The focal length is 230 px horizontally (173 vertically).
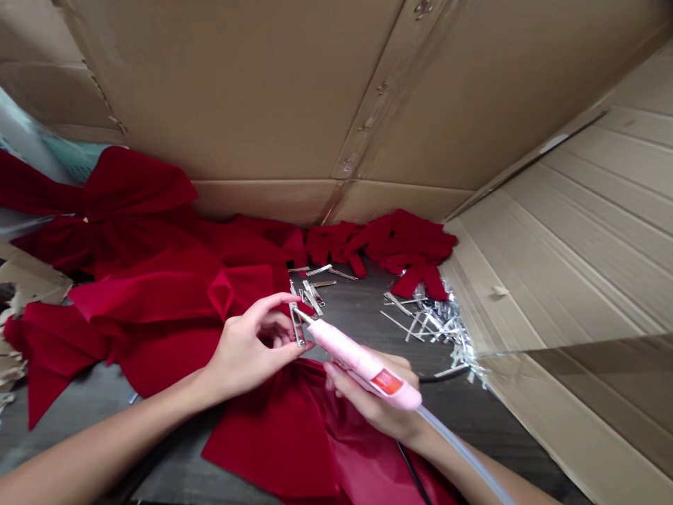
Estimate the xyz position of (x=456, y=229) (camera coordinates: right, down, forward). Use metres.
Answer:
(0.233, -0.061, 0.568)

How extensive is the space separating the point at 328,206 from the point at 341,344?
0.388 m

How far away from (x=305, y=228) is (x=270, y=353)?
0.403m

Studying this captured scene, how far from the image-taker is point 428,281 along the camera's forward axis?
49.8 centimetres

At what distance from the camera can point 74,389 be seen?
7.38 inches

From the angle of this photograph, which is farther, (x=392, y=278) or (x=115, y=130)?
(x=392, y=278)

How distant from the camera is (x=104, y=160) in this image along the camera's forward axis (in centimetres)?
22.0

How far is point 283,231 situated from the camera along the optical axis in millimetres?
494

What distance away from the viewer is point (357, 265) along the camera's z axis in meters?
0.492

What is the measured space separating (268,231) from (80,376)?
419 millimetres

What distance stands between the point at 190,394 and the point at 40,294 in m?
0.307

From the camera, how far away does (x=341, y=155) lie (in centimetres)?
39.4

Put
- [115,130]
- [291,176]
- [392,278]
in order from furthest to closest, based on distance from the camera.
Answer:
[392,278]
[291,176]
[115,130]

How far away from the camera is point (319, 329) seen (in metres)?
0.211

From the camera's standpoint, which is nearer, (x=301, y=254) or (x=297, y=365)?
(x=297, y=365)

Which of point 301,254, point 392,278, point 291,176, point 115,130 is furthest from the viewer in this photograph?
point 392,278

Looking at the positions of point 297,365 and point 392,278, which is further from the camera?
point 392,278

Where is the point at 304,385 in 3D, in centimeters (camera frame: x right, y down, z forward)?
(-3.8, 21.3, 27.0)

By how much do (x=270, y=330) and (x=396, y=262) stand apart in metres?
0.352

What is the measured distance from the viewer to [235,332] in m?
0.189

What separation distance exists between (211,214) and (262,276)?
21.3 centimetres

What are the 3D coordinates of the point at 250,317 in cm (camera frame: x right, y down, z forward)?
(-7.9, 8.1, 19.7)

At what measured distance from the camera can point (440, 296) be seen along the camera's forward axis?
1.572ft
